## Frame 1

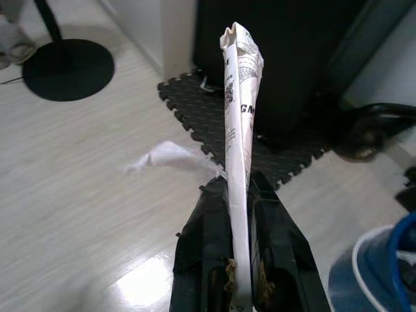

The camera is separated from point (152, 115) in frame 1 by 941 mm.
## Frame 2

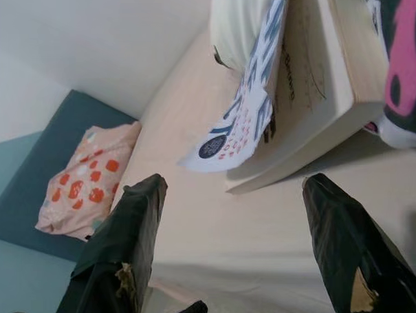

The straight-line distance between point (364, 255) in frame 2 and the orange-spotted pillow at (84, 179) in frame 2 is 1389 mm.
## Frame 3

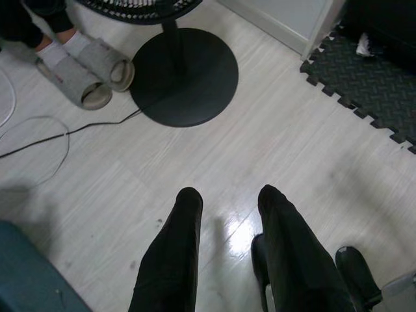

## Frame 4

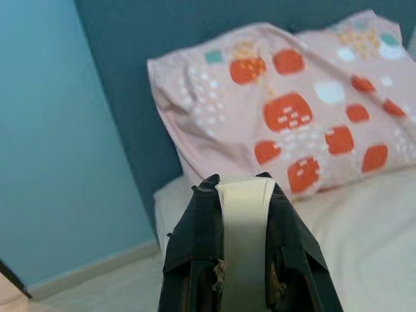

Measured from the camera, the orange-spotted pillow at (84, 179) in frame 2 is 1308 mm away.
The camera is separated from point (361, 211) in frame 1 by 830 mm.
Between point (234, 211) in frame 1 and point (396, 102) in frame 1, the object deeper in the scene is point (396, 102) in frame 1.
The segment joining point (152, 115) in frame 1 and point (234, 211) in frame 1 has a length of 900 mm.
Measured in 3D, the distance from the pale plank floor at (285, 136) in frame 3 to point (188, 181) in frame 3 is 284 mm.
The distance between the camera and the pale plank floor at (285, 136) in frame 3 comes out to 709 mm.
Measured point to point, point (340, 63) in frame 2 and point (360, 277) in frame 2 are 107 mm apart.
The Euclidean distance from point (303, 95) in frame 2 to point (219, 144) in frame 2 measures 117 mm.
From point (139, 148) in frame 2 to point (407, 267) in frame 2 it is 1086 mm.
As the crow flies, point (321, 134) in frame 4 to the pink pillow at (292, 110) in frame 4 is 68 mm.
